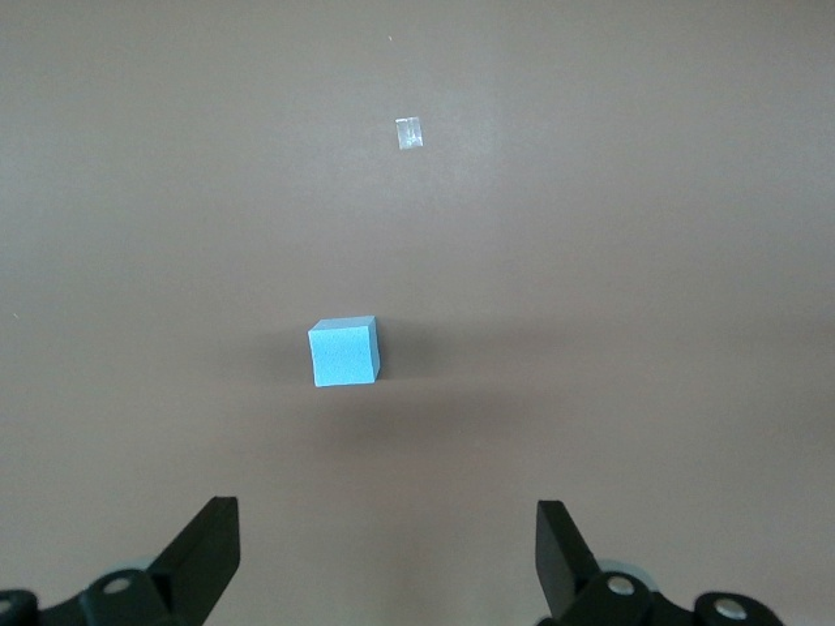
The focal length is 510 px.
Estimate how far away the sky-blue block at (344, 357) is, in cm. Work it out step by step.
Actual span ≈ 6.9 cm
Endpoints: (341, 318), (347, 384)
Span in pixels = √((347 - 341)² + (384 - 318)²) = 66 px
Depth = focal length · actual span / span in pixels = 510 · 6.9 / 66 = 53.3 cm
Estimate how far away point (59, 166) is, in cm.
52.0
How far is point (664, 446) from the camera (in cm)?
58.7
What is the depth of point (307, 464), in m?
0.589
